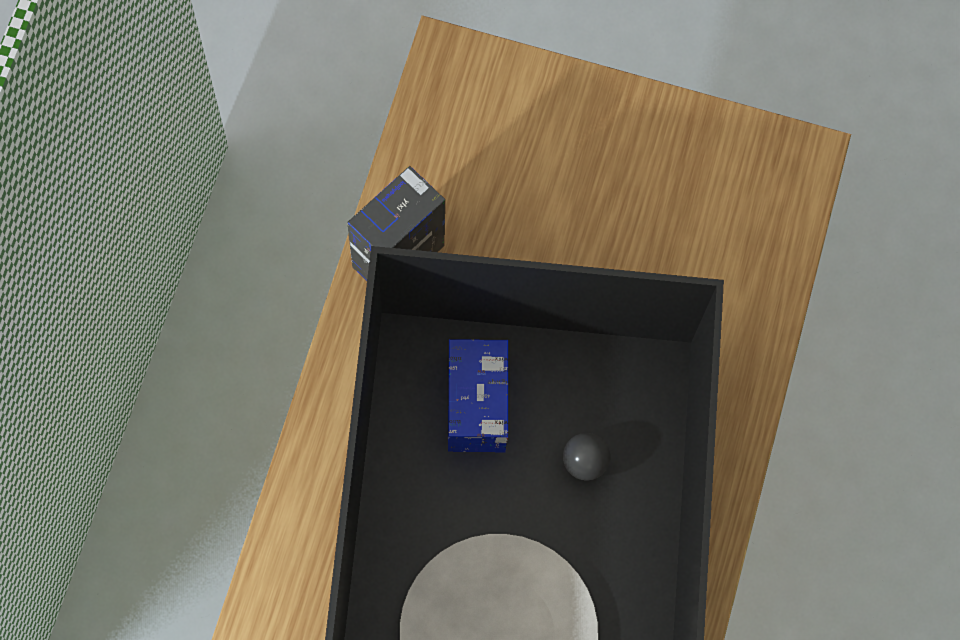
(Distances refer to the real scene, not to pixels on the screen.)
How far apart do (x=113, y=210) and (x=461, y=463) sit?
642 millimetres

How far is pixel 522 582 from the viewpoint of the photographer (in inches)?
87.89

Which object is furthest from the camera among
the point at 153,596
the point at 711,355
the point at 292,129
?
the point at 292,129

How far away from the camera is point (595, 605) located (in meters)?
2.230

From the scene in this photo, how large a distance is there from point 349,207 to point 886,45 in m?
0.963

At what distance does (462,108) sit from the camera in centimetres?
242.6

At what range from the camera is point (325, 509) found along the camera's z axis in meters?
2.260

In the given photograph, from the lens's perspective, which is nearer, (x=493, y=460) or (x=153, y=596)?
(x=493, y=460)

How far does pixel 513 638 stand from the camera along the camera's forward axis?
2212 mm

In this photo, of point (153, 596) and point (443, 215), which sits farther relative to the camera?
point (153, 596)

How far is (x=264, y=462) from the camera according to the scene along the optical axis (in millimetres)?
2985

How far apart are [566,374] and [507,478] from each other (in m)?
0.150

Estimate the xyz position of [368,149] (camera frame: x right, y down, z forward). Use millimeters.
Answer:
(-186, -285, 3154)

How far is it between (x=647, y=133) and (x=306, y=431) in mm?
582

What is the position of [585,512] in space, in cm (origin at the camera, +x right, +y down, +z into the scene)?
(12.7, 23.1, 226.4)

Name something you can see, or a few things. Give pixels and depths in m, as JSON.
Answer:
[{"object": "ball", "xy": [586, 456], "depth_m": 2.228}]

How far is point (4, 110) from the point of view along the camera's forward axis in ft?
6.656

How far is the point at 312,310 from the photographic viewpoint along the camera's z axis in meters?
3.064
